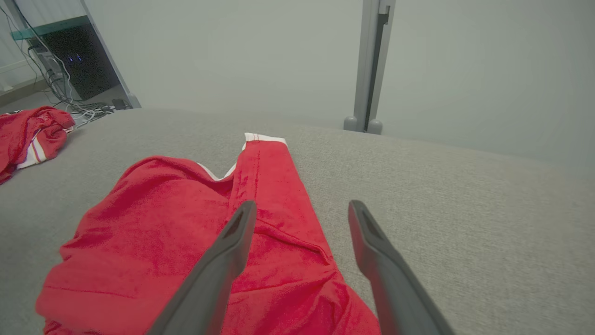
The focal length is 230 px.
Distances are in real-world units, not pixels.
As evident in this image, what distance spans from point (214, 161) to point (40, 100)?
8.382 feet

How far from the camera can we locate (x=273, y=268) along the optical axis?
0.17 metres

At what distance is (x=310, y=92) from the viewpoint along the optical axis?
690mm

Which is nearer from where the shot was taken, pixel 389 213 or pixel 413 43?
pixel 389 213

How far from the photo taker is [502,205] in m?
0.24

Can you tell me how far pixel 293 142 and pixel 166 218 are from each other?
0.700ft

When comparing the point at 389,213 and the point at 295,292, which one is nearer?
the point at 295,292

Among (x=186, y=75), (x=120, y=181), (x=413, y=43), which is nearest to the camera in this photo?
(x=120, y=181)

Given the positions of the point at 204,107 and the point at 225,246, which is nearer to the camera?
the point at 225,246

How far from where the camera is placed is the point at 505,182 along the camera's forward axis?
0.27 m

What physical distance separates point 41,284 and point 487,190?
1.539ft

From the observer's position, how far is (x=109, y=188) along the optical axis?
292 millimetres

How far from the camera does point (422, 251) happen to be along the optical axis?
0.20m

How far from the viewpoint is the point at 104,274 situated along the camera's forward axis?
161 millimetres

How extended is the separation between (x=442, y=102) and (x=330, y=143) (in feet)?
1.31

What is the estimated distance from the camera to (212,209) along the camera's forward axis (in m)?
0.20

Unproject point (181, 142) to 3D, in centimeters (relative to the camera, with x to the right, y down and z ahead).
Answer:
(-18.8, -6.9, 37.0)

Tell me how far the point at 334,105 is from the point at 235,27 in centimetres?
35.9

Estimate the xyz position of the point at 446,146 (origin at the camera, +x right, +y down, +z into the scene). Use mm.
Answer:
(219, -56, 333)

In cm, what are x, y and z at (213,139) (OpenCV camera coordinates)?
(-13.6, -7.4, 37.2)

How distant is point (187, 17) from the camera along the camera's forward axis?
2.231 feet

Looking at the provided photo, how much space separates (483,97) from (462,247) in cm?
50.1

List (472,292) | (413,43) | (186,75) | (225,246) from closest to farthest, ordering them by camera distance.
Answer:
(225,246)
(472,292)
(413,43)
(186,75)
